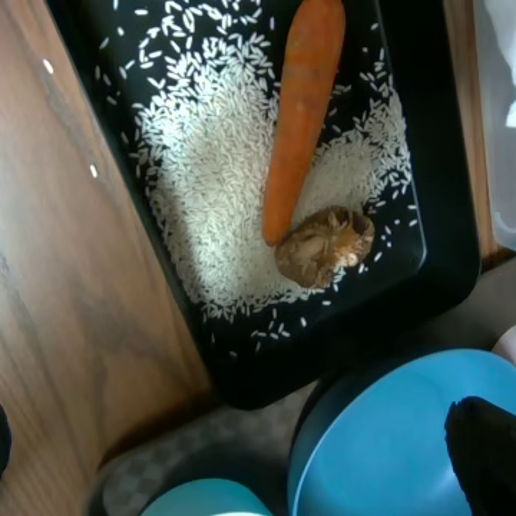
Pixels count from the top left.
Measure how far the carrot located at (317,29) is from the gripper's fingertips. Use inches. 8 inches
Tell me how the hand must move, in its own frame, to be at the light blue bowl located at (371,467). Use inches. right: 4 inches; down: 10 inches; forward: 8 inches
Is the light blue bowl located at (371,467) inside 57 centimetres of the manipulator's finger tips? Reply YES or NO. YES
